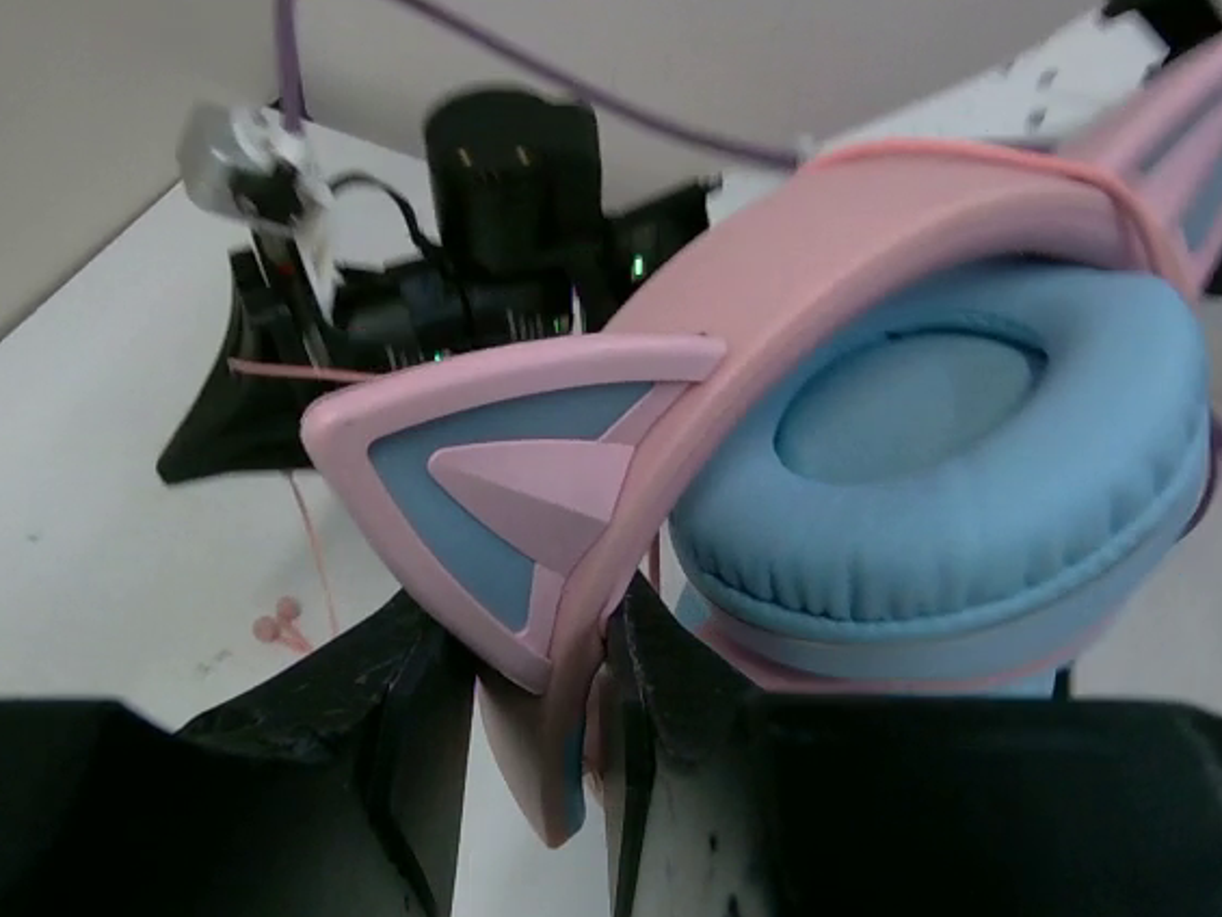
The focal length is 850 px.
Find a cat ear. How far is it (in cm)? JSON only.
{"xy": [479, 463], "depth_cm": 10.2}
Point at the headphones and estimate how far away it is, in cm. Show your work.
Location: (907, 409)
Opposite edges: (404, 587), (1203, 343)
Span in pixels = √((1203 - 404)² + (587 - 343)²) = 835 px
Physical span ≈ 11.6 cm
Distance from the camera = focal length × physical span / span in pixels = 850 × 11.6 / 835 = 11.8 cm
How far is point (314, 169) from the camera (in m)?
0.32
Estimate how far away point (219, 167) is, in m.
0.29
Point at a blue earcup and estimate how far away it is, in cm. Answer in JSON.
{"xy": [974, 470], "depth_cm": 11.5}
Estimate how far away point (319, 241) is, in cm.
33.6
